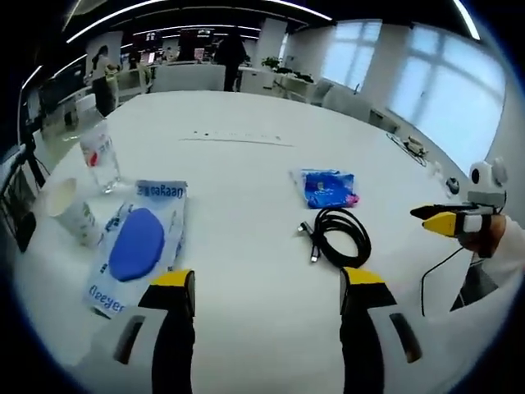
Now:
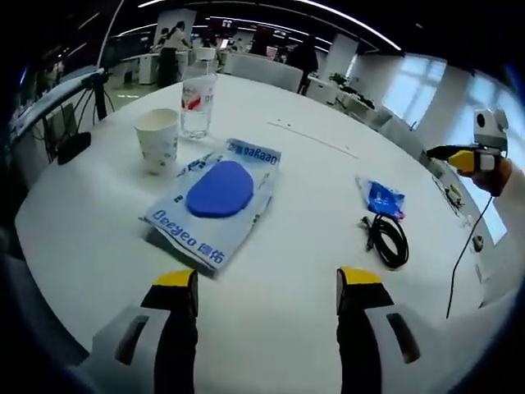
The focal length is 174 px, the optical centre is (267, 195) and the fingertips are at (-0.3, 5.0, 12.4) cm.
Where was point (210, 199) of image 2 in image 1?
[128, 259]
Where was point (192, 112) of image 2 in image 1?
[96, 167]
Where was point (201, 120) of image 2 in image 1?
[108, 170]
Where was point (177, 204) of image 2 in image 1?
[103, 275]
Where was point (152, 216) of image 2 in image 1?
[89, 293]
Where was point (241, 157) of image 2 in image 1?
[150, 198]
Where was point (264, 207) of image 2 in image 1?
[174, 255]
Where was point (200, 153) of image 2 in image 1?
[116, 205]
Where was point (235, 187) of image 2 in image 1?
[147, 238]
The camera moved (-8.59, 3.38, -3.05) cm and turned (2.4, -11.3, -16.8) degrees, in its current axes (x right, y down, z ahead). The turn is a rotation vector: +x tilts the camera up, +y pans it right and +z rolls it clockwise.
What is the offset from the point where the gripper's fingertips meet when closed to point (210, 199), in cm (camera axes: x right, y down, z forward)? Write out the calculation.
In image 1: (128, 259)
Lens distortion: too large to triangulate
Depth by eye ≈ 21.0 cm
Right of the camera ≈ -7.2 cm
Down from the camera ≈ 0.5 cm
From the fingertips = (right, down, depth) − fingertips = (-7.2, 0.5, 21.0) − (-0.3, 5.0, 12.4) = (-6.9, -4.5, 8.6) cm
Between the fingers? no
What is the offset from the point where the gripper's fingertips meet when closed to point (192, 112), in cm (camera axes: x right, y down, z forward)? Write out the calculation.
In image 1: (96, 167)
Lens distortion: too large to triangulate
Depth by eye ≈ 25.5 cm
Right of the camera ≈ -12.9 cm
Down from the camera ≈ -14.1 cm
From the fingertips = (right, down, depth) − fingertips = (-12.9, -14.1, 25.5) − (-0.3, 5.0, 12.4) = (-12.6, -19.1, 13.1) cm
Between the fingers? no
